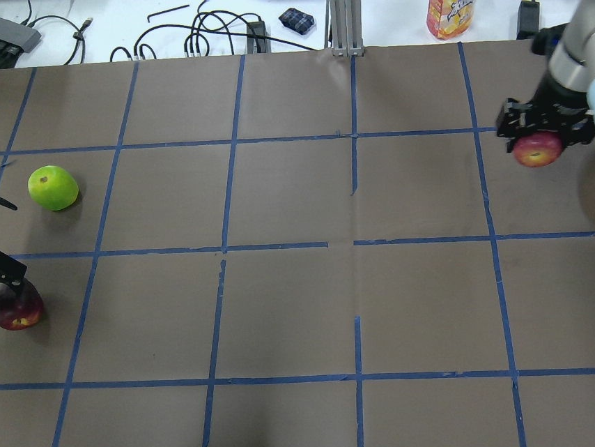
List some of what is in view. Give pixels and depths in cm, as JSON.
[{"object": "orange juice bottle", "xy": [445, 19], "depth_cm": 116.6}, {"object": "aluminium frame post", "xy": [346, 15], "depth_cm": 97.6}, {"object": "black allen key", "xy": [180, 8], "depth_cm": 128.4}, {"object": "dark blue small pouch", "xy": [300, 21], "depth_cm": 120.6}]
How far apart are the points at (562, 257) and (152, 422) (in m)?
0.738
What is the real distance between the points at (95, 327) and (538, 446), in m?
0.749
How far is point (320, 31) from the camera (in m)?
1.216
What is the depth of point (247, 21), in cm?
120.9
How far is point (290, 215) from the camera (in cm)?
91.3
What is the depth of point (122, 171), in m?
0.981
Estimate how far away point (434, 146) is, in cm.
95.4
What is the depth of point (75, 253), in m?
0.908
